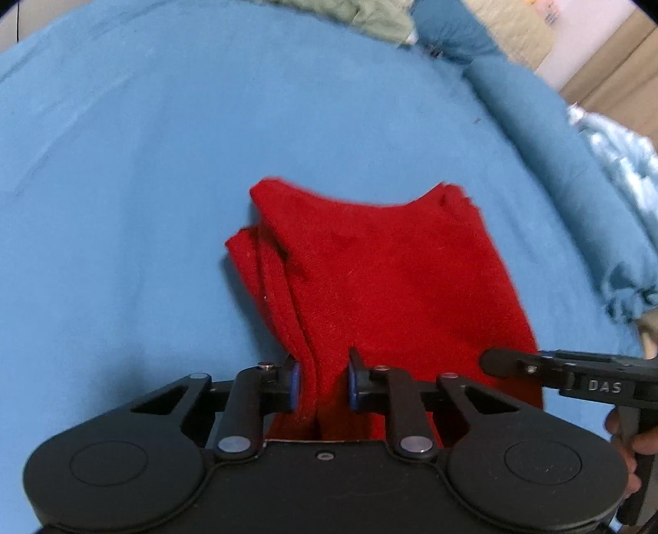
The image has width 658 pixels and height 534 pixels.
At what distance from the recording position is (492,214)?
1.272 ft

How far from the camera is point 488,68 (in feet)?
2.55

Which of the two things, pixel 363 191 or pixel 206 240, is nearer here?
pixel 206 240

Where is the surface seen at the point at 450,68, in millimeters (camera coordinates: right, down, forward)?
(456, -758, 913)

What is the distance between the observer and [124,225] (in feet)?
0.54

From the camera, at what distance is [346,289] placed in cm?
17.6

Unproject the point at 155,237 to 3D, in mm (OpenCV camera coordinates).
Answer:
(-109, -20, 170)

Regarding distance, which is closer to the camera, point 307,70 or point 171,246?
point 171,246

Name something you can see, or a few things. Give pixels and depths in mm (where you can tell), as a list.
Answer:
- folded red knit cloth (382,280): 191 mm
- blue bed sheet (142,184): 183 mm
- pale green fabric (370,17)

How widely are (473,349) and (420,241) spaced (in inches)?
3.28

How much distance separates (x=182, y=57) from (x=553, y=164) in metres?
0.78

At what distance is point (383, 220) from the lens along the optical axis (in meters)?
0.21

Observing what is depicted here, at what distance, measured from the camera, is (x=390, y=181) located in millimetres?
310

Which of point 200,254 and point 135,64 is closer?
point 200,254

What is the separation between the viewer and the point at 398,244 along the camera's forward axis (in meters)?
0.20

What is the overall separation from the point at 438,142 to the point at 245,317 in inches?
16.14

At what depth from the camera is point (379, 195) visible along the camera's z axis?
28.8cm

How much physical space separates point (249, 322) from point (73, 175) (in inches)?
6.89
